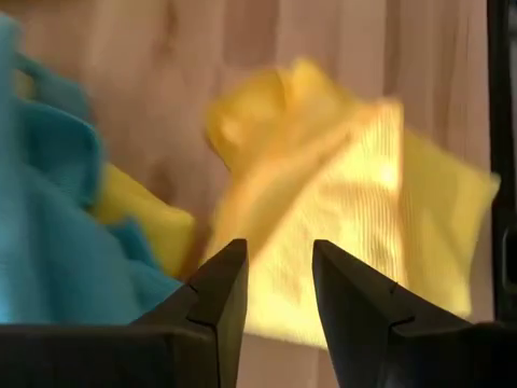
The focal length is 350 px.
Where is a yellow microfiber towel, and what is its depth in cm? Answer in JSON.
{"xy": [341, 179], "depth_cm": 18.8}
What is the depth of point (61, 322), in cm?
14.0
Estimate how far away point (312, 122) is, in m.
0.21
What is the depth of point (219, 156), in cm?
24.4
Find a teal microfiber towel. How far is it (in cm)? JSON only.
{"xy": [14, 260], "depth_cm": 13.3}
